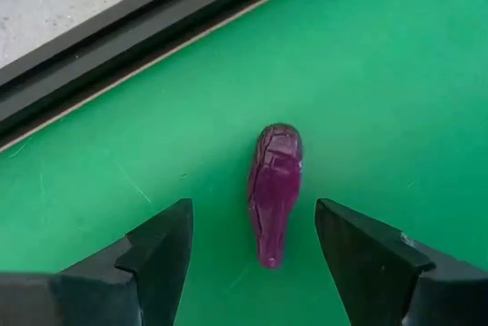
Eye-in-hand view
Query: remaining fingertip advance to the small purple vegetable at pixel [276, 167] (millimetres)?
Result: 9
Query: Shift needed to aim at the small purple vegetable, excluding any forward motion (millimetres)?
Result: right 8, then up 16
